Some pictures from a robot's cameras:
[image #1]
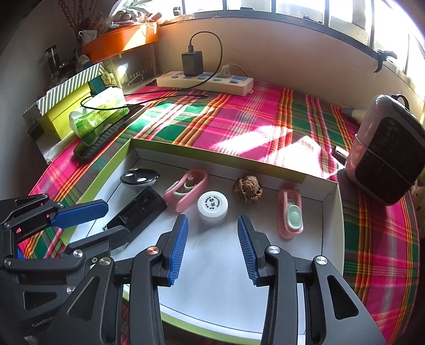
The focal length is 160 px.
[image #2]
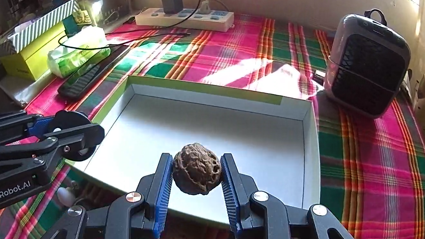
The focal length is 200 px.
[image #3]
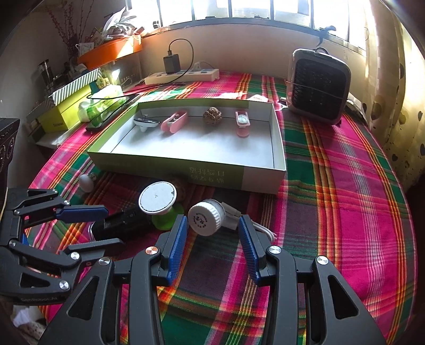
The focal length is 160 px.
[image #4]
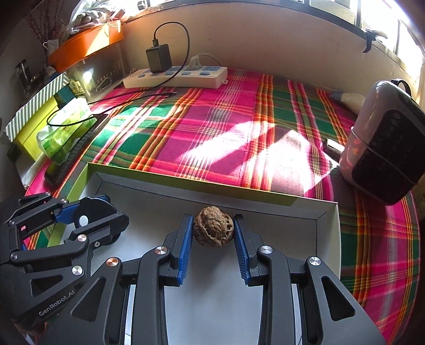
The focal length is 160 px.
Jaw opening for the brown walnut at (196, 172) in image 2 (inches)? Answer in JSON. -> {"value_in": 1.1}
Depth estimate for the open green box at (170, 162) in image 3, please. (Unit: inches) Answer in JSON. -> {"value_in": 6.0}
